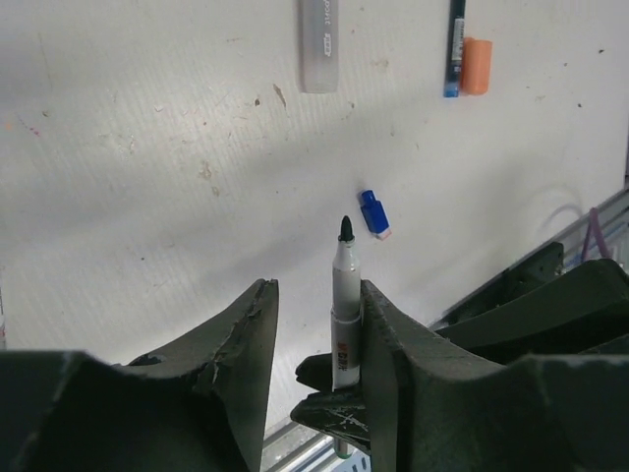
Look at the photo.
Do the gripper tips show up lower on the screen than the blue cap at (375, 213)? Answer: yes
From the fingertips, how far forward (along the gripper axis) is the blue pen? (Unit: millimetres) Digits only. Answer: 230
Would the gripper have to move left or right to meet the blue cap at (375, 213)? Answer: right
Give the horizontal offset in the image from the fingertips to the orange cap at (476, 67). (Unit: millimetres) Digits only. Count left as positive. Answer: -126
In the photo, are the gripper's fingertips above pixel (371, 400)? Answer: yes
